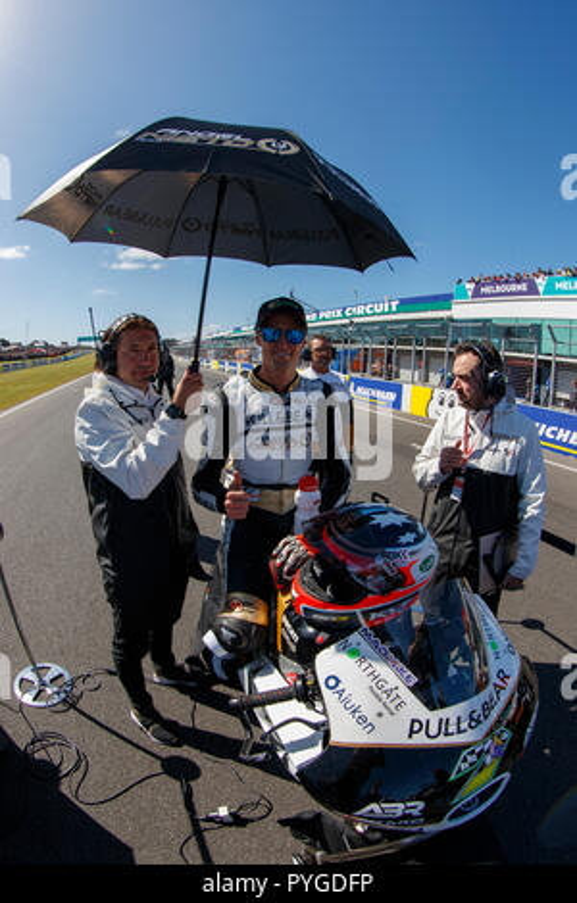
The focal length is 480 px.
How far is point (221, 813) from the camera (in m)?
2.133
